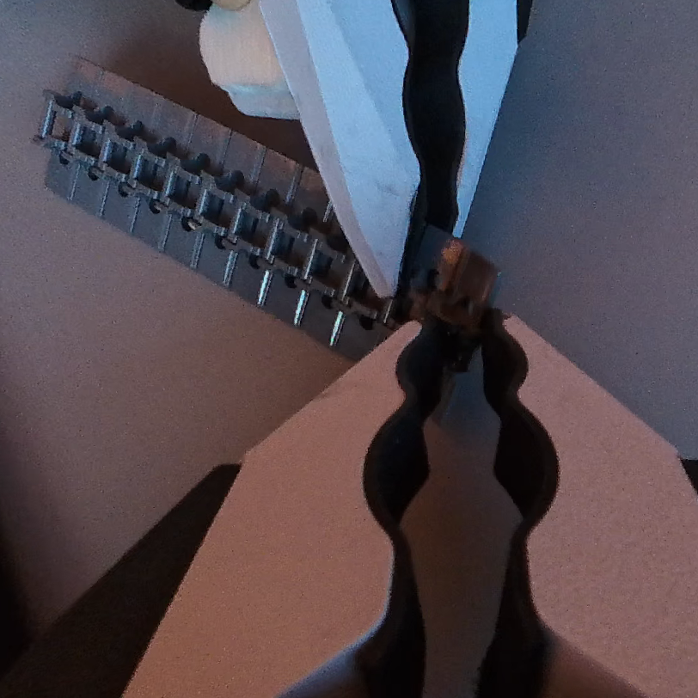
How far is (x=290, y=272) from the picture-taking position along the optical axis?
0.586 ft

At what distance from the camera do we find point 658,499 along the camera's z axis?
0.082 metres

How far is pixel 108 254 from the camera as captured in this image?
211 mm

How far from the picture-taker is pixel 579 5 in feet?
0.638

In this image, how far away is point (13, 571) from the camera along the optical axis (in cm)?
18.3

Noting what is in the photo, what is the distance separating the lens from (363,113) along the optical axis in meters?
0.140

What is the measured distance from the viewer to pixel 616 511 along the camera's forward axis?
81 millimetres

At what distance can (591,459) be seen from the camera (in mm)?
90

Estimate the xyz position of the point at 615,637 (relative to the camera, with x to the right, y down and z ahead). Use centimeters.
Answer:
(2.8, 3.0, 6.6)

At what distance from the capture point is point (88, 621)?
3.06 inches
